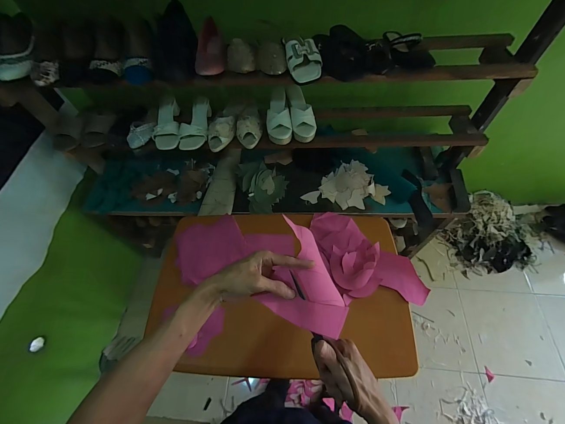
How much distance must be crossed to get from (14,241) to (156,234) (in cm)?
60.8

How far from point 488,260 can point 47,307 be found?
2.093 metres

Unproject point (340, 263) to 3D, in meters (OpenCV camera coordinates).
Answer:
(0.176, 0.156, 0.781)

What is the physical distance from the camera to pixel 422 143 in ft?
3.525

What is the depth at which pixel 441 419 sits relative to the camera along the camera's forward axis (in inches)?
44.03

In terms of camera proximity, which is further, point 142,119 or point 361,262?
point 142,119

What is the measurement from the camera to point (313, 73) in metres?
0.670

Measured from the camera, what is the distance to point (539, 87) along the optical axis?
123.8 cm

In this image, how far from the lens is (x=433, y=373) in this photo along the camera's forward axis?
3.917 ft

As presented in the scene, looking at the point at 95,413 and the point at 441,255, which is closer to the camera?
the point at 95,413

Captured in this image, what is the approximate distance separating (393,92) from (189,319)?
113.9 centimetres

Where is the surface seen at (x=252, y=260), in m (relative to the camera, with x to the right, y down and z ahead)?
(-0.047, 0.077, 0.406)

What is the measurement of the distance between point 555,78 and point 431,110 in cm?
74.8

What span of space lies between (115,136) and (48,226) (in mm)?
423

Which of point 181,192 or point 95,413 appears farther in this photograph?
point 181,192

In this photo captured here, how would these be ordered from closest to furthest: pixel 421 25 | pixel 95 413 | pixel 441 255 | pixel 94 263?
1. pixel 95 413
2. pixel 421 25
3. pixel 94 263
4. pixel 441 255

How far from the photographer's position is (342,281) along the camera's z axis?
2.491 ft

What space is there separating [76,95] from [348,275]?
126.5 centimetres

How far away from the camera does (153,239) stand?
55.25 inches

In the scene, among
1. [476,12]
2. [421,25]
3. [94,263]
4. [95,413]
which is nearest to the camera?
[95,413]

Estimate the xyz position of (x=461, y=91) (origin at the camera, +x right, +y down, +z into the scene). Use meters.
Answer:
(0.649, -0.435, 0.927)

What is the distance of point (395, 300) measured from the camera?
0.751 metres

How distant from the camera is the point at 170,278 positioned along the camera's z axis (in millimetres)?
769
